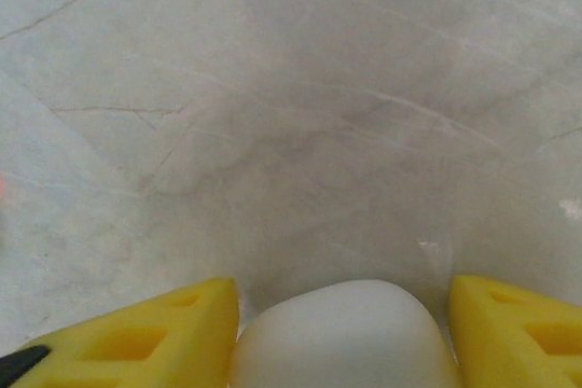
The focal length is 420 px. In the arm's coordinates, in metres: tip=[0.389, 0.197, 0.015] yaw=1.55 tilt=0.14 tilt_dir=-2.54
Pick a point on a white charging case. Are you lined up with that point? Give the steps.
White charging case: at (342, 348)
Spot straight below the gripper: (343, 299)
Offset right in the image ≈ 0.001 m
Offset up in the image ≈ 0.002 m
Image right, in the arm's axes = (cos(yaw), sin(yaw)) = (cos(1.55), sin(1.55)) = (0.021, 1.000)
Image up, in the arm's axes = (-sin(yaw), cos(yaw)) = (-1.000, 0.021)
Move = offset right × image right + offset up × image up = 0.001 × (0.021, 1.000) + 0.002 × (-1.000, 0.021) = (-0.002, 0.001) m
New position = tip + move = (0.389, 0.197) + (-0.002, 0.001) = (0.387, 0.198) m
Length of the move = √((-0.002)² + 0.001²) = 0.002 m
Lined up (within 0.02 m)? 0.002 < 0.02, so yes
